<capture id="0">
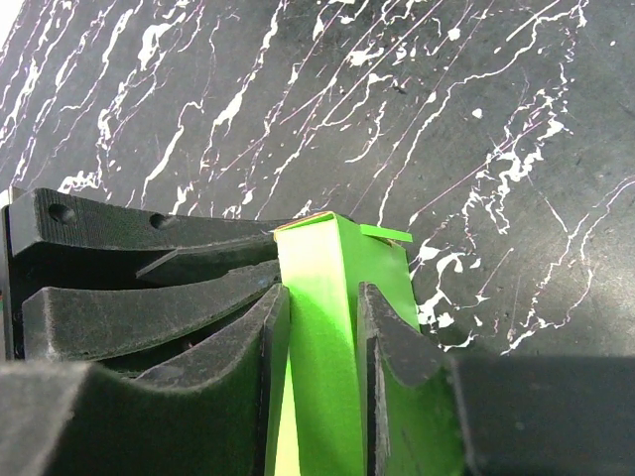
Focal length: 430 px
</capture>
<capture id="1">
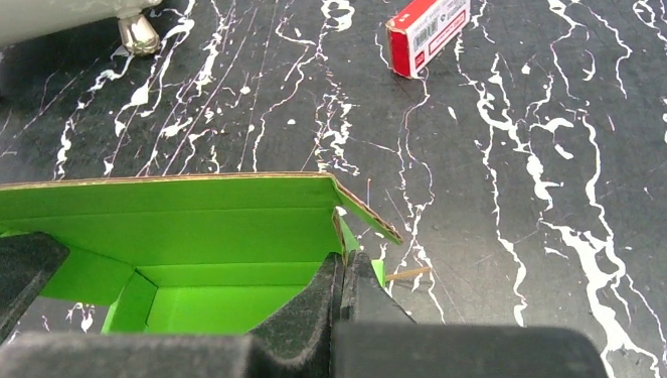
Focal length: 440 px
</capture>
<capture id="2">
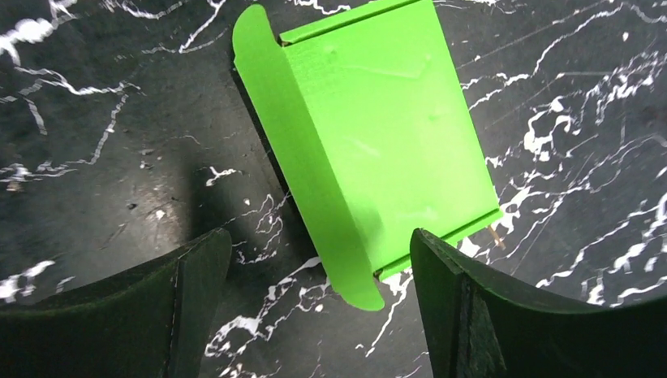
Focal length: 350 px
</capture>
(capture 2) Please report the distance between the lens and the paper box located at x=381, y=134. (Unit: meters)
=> 0.173 m
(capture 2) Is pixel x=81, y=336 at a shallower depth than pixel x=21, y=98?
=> Yes
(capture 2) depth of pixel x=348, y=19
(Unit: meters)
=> 0.166 m
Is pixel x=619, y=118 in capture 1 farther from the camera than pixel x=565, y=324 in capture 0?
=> Yes
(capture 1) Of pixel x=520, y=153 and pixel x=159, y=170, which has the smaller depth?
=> Pixel x=520, y=153
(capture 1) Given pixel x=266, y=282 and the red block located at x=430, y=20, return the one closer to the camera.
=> Pixel x=266, y=282
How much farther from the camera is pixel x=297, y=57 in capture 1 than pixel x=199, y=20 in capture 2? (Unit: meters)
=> 0.148 m
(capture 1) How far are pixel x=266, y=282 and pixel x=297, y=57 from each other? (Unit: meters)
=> 0.178 m
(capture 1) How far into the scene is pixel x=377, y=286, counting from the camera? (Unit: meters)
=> 0.107 m
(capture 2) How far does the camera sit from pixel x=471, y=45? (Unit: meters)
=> 0.211 m
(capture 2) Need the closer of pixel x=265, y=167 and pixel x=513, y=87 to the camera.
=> Pixel x=265, y=167
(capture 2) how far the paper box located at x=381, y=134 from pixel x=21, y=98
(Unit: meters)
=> 0.165 m
